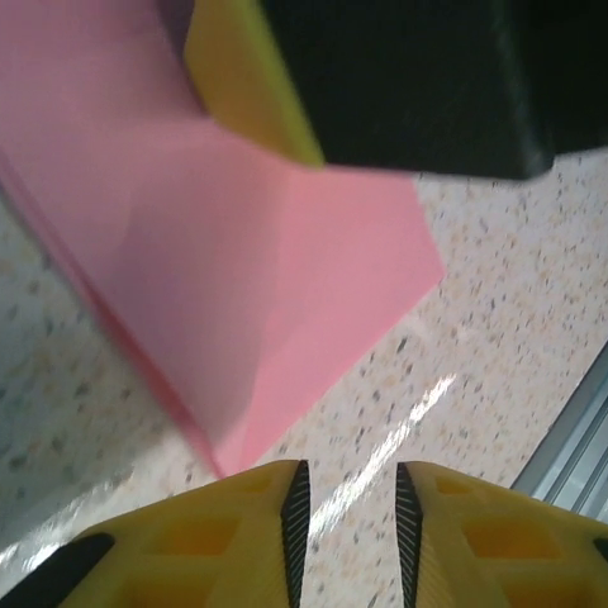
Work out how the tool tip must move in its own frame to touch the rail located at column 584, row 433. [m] 0.120 meters to the right, 0.102 meters down and 0.130 meters forward.
